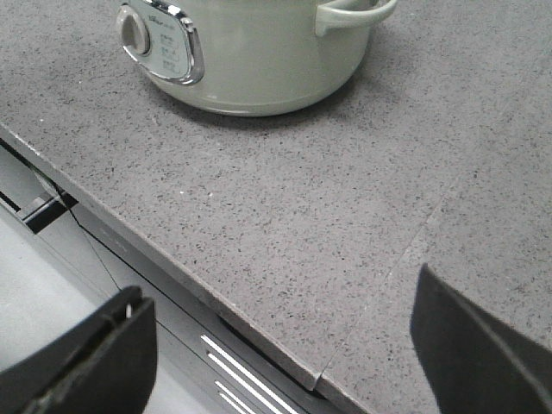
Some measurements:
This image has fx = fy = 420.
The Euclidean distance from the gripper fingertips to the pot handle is 25.9 cm.
